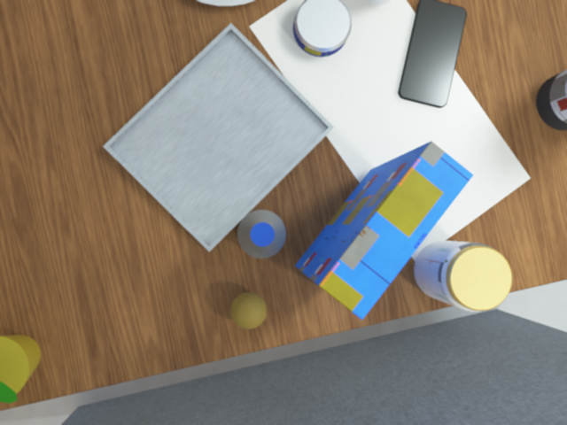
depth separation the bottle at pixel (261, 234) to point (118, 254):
13 centimeters.
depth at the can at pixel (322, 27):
82 centimeters.
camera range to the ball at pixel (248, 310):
79 centimeters.
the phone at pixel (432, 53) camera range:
86 centimeters.
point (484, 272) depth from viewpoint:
71 centimeters.
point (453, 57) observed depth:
86 centimeters.
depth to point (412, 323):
153 centimeters.
